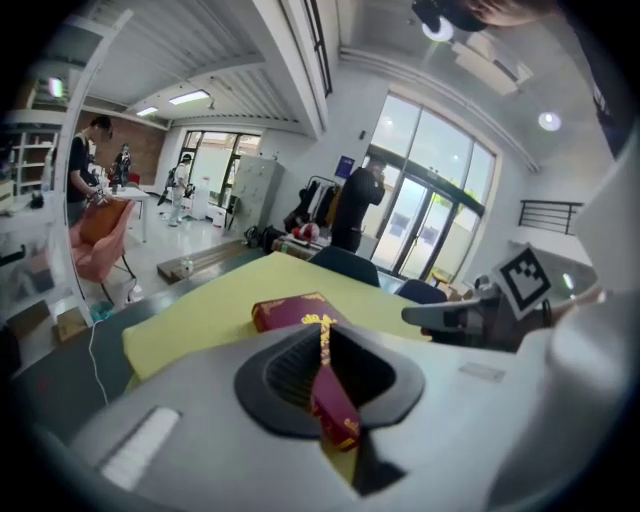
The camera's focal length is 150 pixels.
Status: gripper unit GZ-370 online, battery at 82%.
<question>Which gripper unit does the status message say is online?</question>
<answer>The status message says unit GZ-370 is online.</answer>
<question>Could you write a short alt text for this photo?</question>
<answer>Fisheye view from a robot gripper over a table with a yellow-green cover, in a bright, high-ceilinged workspace with people in the background.</answer>
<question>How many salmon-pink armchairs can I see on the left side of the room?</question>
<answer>There is one salmon-pink armchair on the left.</answer>
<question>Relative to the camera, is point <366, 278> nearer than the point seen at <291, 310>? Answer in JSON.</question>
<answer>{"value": false}</answer>
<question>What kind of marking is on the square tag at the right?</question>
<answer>It has a blocky black-and-white pattern, like a fiducial marker, with a white border.</answer>
